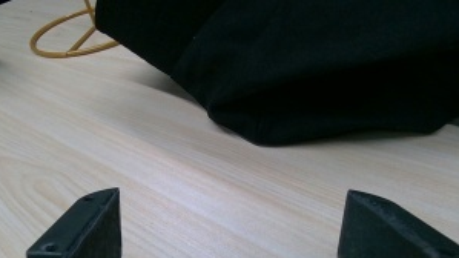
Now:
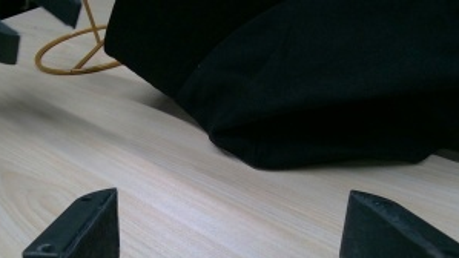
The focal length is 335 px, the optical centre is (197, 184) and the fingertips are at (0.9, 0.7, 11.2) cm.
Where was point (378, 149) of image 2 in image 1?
[388, 120]
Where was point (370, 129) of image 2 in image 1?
[380, 99]
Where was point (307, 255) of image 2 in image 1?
[312, 234]
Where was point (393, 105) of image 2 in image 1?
[405, 70]
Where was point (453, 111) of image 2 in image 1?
out of view
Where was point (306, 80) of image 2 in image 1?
[308, 46]
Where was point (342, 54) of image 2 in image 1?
[348, 15]
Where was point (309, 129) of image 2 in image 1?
[313, 101]
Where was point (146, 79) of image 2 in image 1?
[141, 55]
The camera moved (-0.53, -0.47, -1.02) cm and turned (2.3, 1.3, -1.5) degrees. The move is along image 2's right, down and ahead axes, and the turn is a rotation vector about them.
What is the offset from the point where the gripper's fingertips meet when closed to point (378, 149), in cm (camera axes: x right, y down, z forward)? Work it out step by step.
Match in image 1: (388, 120)
Lens distortion: small
Corrected for the turn = (388, 120) rotated by (-2.3, -1.3, 1.5) degrees = (378, 139)
Parallax in y = 139 - 149 = -10 px
Pixels from centre = 139 - 184 = -45 px
Depth = (focal length * move down - pixels from centre * move ahead) / parallax = (335 * (-0.47) - (-45) * (-1.02)) / (-10) = (-157.45 - 45.9) / (-10) = -203.35 / (-10) = 20.3 cm
Right of the camera = (x - centre x) * depth / focal length = (378 - 197) * 20.3 / 335 = 11.0 cm
Down from the camera = (y - centre y) * depth / focal length = (149 - 184) * 20.3 / 335 = -2.1 cm
From the fingertips = (right, down, depth) - fingertips = (11.0, -2.1, 20.3) - (0.9, 0.7, 11.2) = (10.1, -2.8, 9.1) cm
Would the fingertips close on that exact spot? no
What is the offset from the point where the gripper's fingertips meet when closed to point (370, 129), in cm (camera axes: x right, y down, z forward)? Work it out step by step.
Match in image 1: (380, 99)
Lens distortion: small, but the shift is too small to rely on once the turn is undone
Depth by eye ≈ 19.9 cm
Right of the camera = (x - centre x) * depth / focal length = (370 - 197) * 19.9 / 335 = 10.3 cm
Down from the camera = (y - centre y) * depth / focal length = (129 - 184) * 19.9 / 335 = -3.3 cm
From the fingertips = (right, down, depth) - fingertips = (10.3, -3.3, 19.9) - (0.9, 0.7, 11.2) = (9.4, -4.0, 8.7) cm
Would the fingertips close on that exact spot? no
